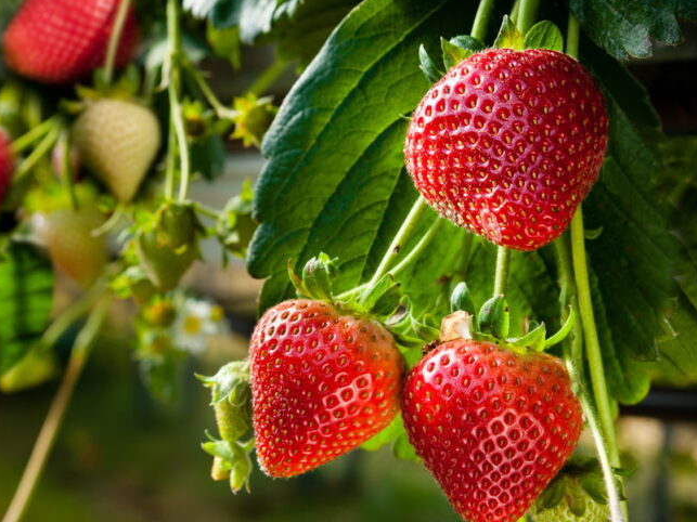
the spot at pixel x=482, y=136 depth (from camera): 26 cm
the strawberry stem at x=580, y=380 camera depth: 27 cm
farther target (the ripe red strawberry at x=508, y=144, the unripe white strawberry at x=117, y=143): The unripe white strawberry
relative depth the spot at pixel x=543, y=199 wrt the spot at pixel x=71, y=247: -19 cm
